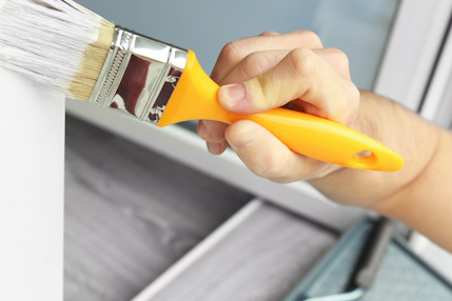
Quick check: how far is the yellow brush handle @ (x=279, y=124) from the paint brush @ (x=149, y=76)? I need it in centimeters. Approx. 9.1 centimeters.
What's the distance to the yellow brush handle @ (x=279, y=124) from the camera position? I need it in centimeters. Approx. 54.0 centimeters.
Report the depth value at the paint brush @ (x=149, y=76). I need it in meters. Approx. 0.486 meters.
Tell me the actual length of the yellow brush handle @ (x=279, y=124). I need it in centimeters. Approx. 13.7 centimeters.
